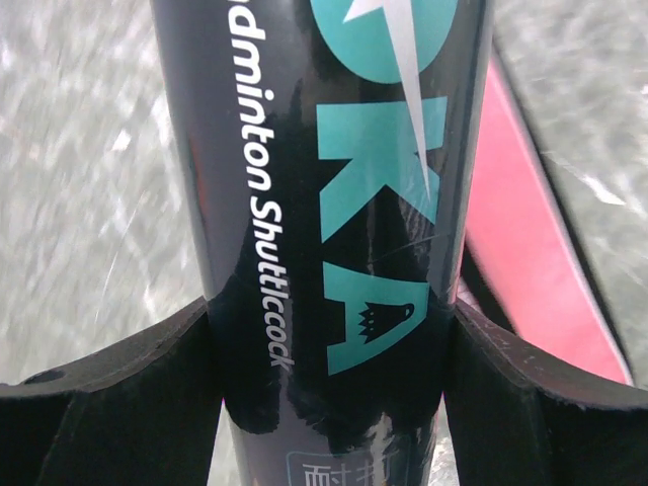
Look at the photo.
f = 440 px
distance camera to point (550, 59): 0.31m.
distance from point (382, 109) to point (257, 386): 0.07m.
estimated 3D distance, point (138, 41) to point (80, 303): 0.21m.
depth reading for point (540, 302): 0.29m.
